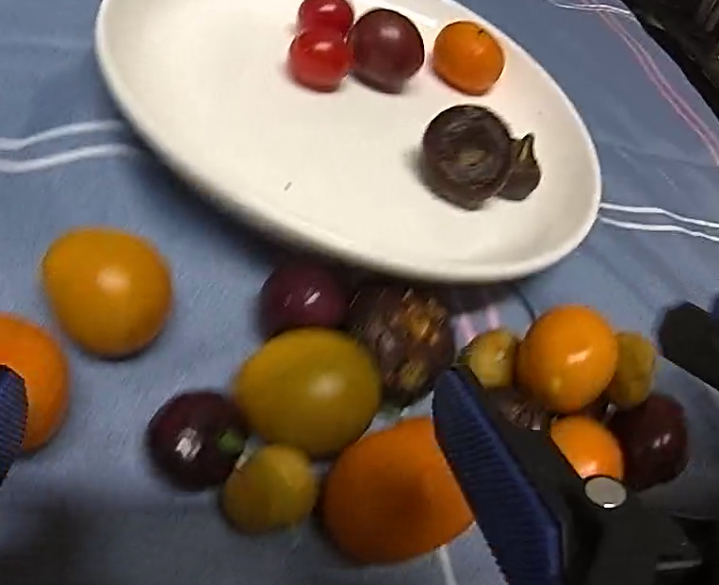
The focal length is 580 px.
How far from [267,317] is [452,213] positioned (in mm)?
114

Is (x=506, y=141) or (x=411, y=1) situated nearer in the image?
(x=506, y=141)

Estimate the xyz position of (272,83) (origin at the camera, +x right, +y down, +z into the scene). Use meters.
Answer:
(-0.040, -0.102, 0.268)

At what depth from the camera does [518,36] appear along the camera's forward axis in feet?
1.431

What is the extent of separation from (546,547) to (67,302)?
0.446 feet

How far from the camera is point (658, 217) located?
0.344 metres

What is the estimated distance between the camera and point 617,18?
1.798 ft

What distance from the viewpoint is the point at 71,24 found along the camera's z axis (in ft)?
0.833

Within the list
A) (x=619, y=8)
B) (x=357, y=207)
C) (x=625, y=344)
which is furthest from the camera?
(x=619, y=8)

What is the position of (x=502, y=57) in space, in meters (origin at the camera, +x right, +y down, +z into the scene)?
(0.090, -0.134, 0.318)

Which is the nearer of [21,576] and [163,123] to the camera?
[21,576]

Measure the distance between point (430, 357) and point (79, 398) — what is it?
4.37 inches

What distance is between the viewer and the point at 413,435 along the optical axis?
14.9cm

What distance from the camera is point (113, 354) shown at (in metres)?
0.160

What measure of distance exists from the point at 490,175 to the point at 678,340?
4.71 inches

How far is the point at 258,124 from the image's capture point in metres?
0.247

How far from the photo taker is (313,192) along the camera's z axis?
0.763 ft

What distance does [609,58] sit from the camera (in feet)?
1.561

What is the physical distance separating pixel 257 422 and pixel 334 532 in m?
0.038

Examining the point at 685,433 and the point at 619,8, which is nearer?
the point at 685,433

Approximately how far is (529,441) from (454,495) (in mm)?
54

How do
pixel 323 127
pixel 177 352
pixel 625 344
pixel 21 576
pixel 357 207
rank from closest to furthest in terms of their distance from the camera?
pixel 21 576 → pixel 177 352 → pixel 625 344 → pixel 357 207 → pixel 323 127

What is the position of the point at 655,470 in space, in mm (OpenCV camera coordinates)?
(113, 67, 190)
